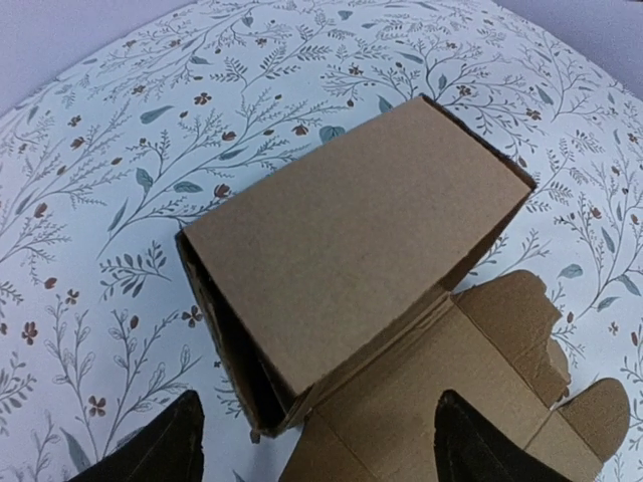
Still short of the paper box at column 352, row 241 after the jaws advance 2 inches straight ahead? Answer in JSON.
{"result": false}
